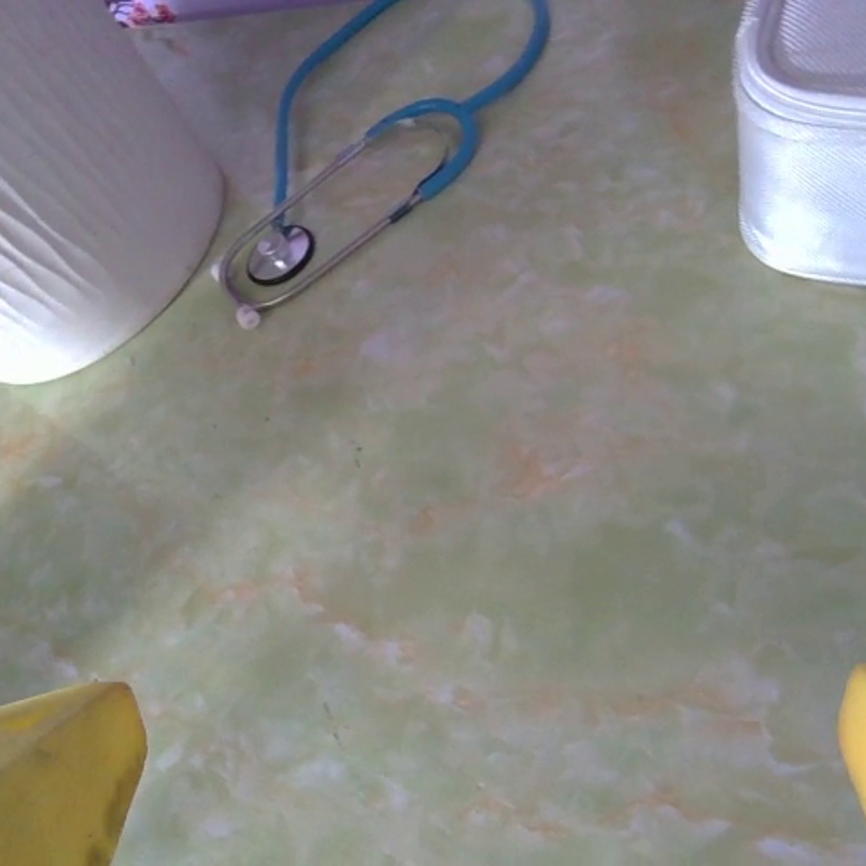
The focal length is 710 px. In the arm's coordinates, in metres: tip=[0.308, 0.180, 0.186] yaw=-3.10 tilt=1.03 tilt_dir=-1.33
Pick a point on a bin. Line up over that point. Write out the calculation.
Bin: pixel (20, 197)
Going straight down, the gripper lands at: (658, 805)
Gap right in the image ≈ -0.261 m
Gap up in the image ≈ 0.276 m
Image right, in the arm's axes = (cos(yaw), sin(yaw)) = (cos(-3.10), sin(-3.10)) = (-0.999, -0.042)
Image up, in the arm's axes = (-sin(yaw), cos(yaw)) = (0.042, -0.999)
Move = gap right × image right + gap up × image up = -0.261 × (-0.999, -0.042) + 0.276 × (0.042, -0.999) = (0.272, -0.265) m
Goal = tip + move = (0.308, 0.180) + (0.272, -0.265) = (0.580, -0.085) m
Distance to move = √(0.272² + (-0.265)²) = 0.380 m
Lined up already (within 0.02 m)? 0.380 ≥ 0.02, so no
